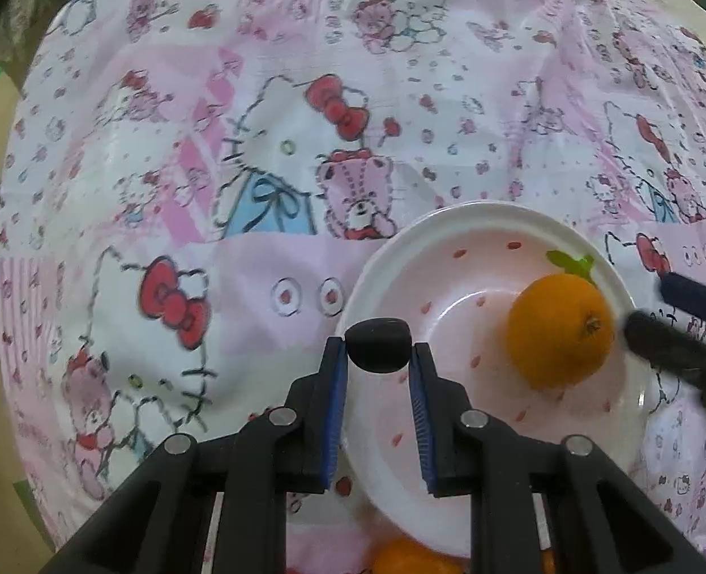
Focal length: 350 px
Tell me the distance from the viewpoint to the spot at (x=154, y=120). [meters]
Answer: 0.184
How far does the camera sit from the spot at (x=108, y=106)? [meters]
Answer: 0.180
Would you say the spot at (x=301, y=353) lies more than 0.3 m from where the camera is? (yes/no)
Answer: No
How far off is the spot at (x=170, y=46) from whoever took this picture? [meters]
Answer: 0.200
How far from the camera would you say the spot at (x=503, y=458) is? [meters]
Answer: 0.062
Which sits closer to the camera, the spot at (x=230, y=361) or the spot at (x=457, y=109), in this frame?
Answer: spot at (x=230, y=361)
